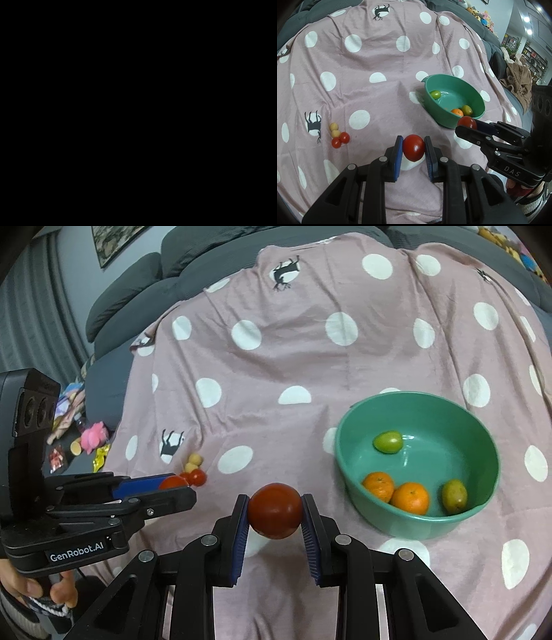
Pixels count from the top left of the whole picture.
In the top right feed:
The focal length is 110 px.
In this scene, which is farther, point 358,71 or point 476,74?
point 476,74

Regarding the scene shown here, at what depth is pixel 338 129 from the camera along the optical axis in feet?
0.800

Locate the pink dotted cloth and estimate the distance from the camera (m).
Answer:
(373, 96), 0.338 m

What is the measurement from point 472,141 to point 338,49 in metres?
0.447

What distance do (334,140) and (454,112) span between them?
1.110 ft

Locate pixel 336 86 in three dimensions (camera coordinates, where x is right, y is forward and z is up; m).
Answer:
(-0.263, 0.277, 0.088)

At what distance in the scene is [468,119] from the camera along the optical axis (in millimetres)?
140

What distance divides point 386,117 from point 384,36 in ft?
0.972

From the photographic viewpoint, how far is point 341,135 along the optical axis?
21.3 cm

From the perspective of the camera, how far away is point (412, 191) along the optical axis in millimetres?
172

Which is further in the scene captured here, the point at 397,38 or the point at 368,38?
the point at 397,38

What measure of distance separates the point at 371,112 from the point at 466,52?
56.9 centimetres

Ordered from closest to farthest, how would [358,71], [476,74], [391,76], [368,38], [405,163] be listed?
[405,163] → [368,38] → [358,71] → [391,76] → [476,74]

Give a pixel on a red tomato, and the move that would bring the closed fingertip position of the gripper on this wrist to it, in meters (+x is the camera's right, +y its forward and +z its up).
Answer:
[414, 147], offset (0.000, -0.027, -0.001)

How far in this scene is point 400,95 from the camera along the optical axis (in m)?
0.340

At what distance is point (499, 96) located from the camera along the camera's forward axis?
456 millimetres

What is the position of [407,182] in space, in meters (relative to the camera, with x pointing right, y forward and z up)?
(-0.014, 0.182, -0.141)

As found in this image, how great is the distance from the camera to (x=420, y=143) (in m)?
0.108

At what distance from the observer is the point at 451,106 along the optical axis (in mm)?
367
